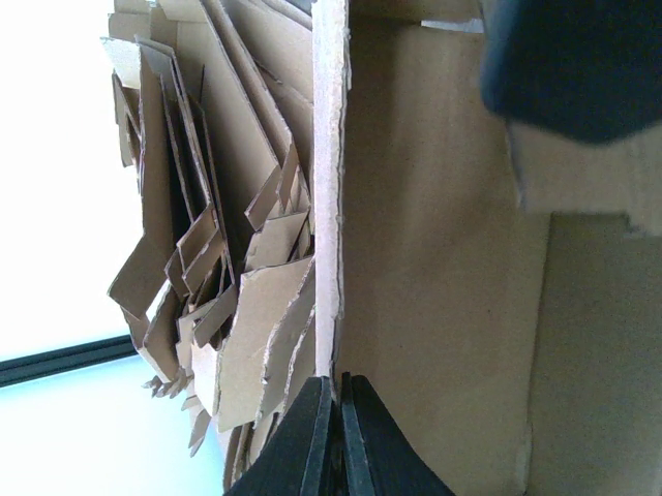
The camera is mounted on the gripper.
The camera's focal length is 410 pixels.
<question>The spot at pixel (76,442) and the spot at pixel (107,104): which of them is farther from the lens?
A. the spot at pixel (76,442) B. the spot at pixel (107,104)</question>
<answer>A</answer>
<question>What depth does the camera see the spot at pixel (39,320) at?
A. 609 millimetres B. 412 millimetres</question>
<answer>A</answer>
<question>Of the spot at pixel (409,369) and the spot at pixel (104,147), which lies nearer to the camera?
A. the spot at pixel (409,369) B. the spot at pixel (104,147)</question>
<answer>A</answer>
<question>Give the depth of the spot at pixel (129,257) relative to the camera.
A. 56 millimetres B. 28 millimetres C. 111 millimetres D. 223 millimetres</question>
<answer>D</answer>
